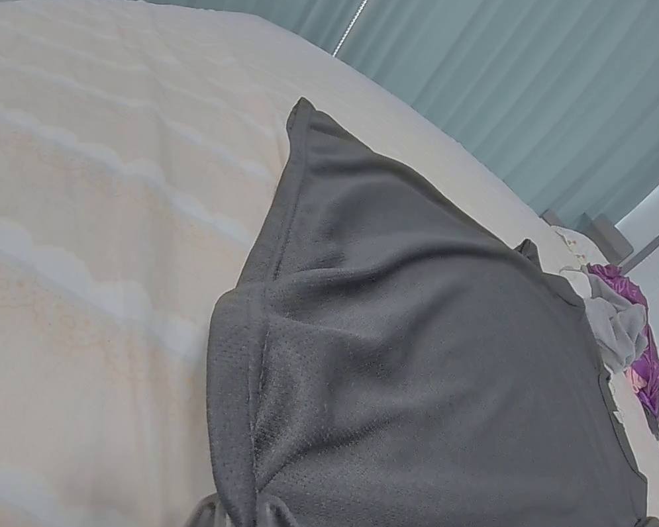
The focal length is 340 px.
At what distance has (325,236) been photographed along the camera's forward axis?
0.698ft

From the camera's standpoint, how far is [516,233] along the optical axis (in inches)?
26.99

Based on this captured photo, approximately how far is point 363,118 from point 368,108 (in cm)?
13.6

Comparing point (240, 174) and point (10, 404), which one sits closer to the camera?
point (10, 404)

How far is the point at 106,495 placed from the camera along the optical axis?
70 millimetres

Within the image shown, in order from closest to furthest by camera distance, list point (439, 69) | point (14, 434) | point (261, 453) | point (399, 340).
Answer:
point (14, 434)
point (261, 453)
point (399, 340)
point (439, 69)

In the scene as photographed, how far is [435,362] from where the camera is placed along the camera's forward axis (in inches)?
7.91

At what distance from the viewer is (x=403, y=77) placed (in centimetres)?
148.4

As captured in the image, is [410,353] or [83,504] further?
[410,353]

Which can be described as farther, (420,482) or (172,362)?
(420,482)

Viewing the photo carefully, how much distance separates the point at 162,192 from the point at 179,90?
0.537ft

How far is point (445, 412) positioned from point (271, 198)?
0.165 metres

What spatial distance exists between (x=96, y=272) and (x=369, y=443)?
0.439ft

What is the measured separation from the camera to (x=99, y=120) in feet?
0.588

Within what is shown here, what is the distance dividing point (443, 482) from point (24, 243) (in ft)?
0.701

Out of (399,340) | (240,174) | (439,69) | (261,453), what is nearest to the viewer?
(261,453)

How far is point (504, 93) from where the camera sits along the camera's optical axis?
4.798ft

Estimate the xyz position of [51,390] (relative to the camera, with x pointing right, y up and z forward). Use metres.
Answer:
(-0.085, -0.037, 0.078)

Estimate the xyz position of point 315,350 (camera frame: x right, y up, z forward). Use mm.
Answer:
(-5, -35, 138)

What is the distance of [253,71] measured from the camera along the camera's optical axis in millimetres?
431

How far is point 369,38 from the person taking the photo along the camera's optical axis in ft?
4.615

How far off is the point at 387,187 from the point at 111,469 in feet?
0.987

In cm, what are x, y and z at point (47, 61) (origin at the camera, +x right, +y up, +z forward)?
(-21.6, 18.2, 20.5)
